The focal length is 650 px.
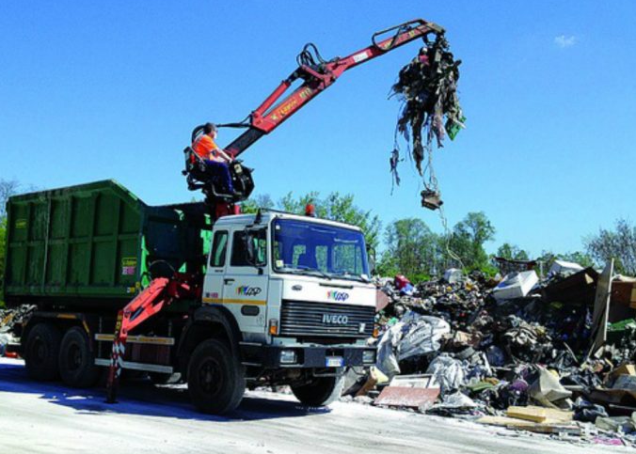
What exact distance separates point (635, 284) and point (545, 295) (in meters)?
1.90

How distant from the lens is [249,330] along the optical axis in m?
8.80

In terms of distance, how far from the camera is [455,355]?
12.6 metres

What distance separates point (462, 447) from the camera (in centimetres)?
754

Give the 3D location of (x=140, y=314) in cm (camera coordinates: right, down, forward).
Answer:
(-274, 135, 999)

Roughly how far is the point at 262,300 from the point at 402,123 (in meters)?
4.32

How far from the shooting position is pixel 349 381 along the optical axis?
11873 millimetres

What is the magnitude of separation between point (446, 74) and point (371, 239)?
34254mm

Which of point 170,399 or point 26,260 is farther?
point 26,260

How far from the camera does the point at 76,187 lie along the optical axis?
11.7 metres

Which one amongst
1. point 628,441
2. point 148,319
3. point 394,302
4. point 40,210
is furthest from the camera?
point 394,302

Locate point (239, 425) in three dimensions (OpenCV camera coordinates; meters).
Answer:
(-1.02, 2.58, 8.37)

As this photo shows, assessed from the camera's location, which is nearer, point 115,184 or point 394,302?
point 115,184

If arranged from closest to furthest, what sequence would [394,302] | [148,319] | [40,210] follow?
[148,319]
[40,210]
[394,302]

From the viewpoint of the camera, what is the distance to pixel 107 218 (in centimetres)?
1098

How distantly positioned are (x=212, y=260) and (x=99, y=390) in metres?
3.69

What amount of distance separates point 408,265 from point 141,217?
5650cm

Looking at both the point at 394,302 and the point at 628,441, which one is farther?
the point at 394,302

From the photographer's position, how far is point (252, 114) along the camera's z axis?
12284 millimetres

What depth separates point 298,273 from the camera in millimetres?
8788

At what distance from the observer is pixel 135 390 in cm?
1160

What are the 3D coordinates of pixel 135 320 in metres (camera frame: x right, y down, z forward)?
(-2.80, 1.45, 9.94)

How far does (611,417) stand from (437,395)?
2681 millimetres
